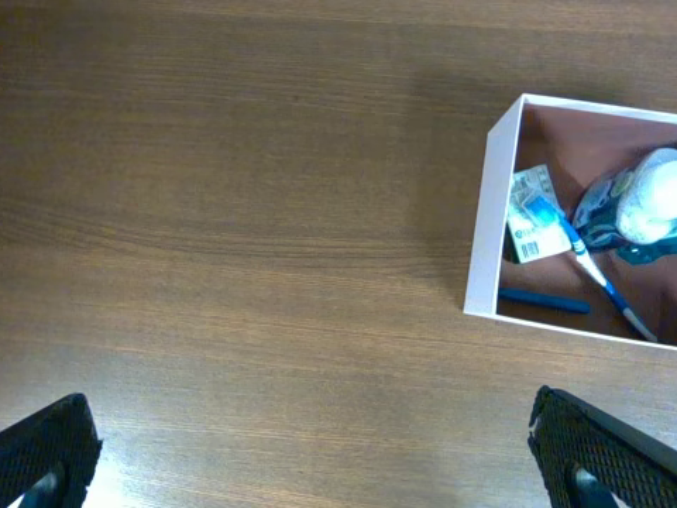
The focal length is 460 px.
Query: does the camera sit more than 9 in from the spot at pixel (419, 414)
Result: yep
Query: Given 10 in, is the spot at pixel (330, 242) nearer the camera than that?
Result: nope
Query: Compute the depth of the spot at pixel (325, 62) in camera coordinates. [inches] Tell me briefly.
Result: It's about 19.5 in away.
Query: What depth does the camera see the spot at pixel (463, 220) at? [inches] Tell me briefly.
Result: About 18.6 in from the camera.
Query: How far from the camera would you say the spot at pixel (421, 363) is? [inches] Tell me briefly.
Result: 18.1 in or so.
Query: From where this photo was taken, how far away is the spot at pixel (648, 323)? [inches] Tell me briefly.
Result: It's roughly 17.9 in from the lens.
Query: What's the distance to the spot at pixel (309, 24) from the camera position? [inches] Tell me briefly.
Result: Estimated at 19.7 in.
